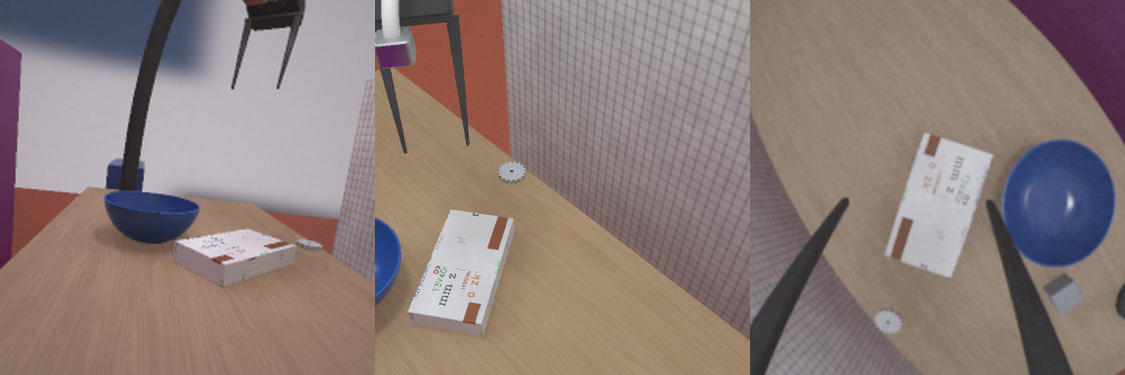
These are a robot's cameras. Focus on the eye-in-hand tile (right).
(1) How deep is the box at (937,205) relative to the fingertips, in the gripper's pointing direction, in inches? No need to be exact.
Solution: 7
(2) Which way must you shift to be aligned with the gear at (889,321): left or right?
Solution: left
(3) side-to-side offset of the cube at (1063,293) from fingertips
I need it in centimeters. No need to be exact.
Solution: 18 right
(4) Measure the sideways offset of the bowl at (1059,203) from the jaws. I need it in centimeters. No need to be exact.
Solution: 19 right
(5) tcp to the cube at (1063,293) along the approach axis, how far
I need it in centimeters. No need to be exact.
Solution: 11
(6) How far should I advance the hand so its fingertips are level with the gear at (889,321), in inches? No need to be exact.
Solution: 5
